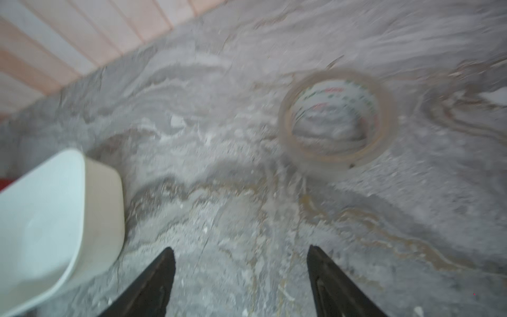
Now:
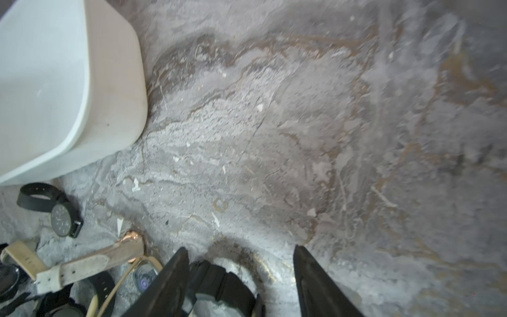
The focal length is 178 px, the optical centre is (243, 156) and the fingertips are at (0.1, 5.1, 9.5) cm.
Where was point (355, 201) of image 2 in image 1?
[270, 299]
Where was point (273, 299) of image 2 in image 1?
out of view
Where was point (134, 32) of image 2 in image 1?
[118, 176]
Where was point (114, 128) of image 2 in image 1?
[95, 262]
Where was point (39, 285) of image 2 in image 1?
out of view
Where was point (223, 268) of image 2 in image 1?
out of view
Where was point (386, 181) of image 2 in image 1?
[285, 281]
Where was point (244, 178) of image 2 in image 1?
[197, 289]
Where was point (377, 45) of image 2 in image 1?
[267, 188]
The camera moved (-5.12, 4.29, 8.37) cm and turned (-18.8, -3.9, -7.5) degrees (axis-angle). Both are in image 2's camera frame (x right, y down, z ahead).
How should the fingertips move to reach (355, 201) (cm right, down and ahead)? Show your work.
Match in image 1: (270, 299)
Lens distortion: small
With the camera's turn undone = (270, 299) rotated by (18.8, 3.9, 7.5) degrees = (264, 224)
Shift in x = 264 - 355 = -91 px
Pixels from centre = 264 - 243 = 21 px
Depth = (focal length × move right - pixels from centre × move ahead) / shift = (178 × (-5.12) - 21 × 8.37) / (-91) = (-911.36 - 175.77) / (-91) = -1087.13 / (-91) = 11.9 cm
Right of the camera ≈ 7.5 cm
Down from the camera ≈ 2.8 cm
From the fingertips = (right, down, depth) - fingertips = (7.5, 2.8, 11.9) - (0.1, 5.1, 9.5) = (7.4, -2.3, 2.4) cm
Between the fingers? no
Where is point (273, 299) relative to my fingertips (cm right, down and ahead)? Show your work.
Match in image 1: out of view, so can't triangulate
Estimated depth ≈ 13.9 cm
Right of the camera ≈ 2.4 cm
Down from the camera ≈ 10.5 cm
From the fingertips = (right, down, depth) - fingertips = (2.4, 10.5, 13.9) - (0.1, 5.1, 9.5) = (2.3, 5.4, 4.4) cm
Between the fingers? no
